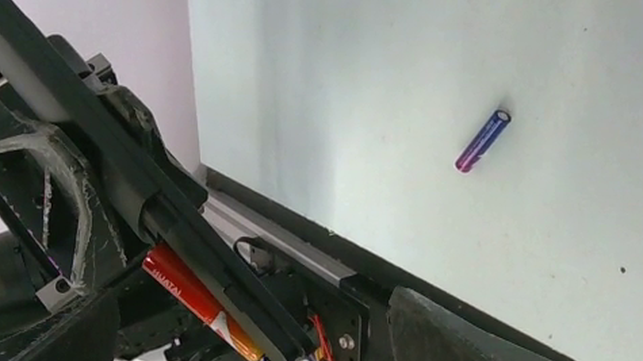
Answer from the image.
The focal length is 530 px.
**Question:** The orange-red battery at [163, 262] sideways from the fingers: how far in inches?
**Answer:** left 1.0 inches

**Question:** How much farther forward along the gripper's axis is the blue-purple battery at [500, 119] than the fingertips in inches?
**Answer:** 6.1 inches

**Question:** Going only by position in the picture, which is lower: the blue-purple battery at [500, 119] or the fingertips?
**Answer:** the fingertips

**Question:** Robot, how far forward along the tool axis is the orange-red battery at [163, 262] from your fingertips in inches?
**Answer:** 0.2 inches

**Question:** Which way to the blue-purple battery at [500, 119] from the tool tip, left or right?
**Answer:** right

